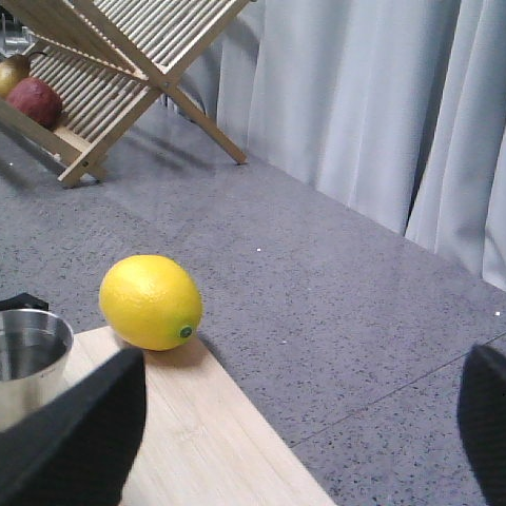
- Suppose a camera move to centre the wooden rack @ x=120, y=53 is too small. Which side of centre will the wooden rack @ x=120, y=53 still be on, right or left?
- Left
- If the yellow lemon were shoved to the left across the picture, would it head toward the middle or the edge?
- The edge
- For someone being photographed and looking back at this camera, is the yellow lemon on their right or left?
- Right
